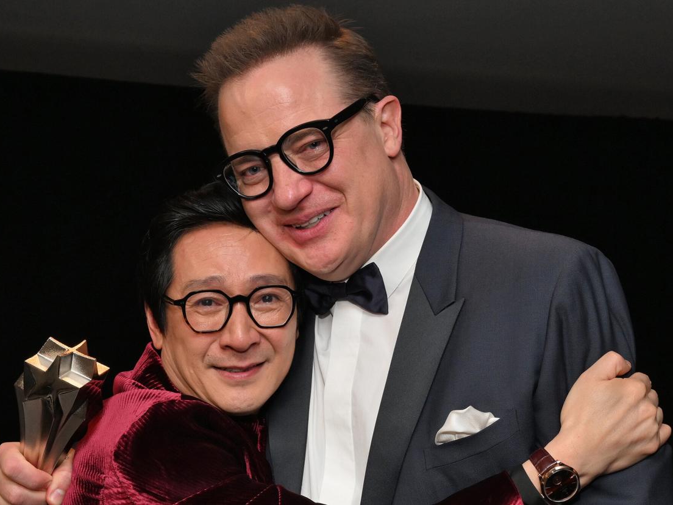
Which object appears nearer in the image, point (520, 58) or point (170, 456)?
point (170, 456)

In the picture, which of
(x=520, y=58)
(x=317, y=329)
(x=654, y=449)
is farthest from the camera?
(x=520, y=58)

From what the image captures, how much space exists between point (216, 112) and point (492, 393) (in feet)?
3.23

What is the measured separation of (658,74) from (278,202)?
2428mm

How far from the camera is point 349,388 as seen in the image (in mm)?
2292

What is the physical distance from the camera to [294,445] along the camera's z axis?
2323 millimetres

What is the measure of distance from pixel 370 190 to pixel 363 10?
155 cm

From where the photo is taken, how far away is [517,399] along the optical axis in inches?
81.1

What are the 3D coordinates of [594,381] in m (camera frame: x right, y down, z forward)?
(0.55, 0.28, 2.01)

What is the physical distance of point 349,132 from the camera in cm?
219

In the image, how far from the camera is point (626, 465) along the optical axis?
201 centimetres

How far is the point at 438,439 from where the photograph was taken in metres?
2.10

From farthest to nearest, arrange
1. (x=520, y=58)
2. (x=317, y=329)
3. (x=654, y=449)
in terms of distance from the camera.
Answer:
(x=520, y=58), (x=317, y=329), (x=654, y=449)

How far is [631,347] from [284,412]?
2.84 feet

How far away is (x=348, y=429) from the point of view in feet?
7.42

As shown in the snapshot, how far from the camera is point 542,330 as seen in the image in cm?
208

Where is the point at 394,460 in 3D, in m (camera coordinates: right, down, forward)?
(0.13, 0.47, 2.13)

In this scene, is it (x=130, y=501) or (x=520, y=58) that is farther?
(x=520, y=58)

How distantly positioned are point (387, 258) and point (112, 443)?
31.2 inches

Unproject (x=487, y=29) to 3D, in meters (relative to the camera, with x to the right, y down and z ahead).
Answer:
(0.60, -0.89, 3.71)

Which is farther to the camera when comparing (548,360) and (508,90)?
(508,90)

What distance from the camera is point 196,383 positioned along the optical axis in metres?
2.37

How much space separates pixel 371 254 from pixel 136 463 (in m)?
0.76
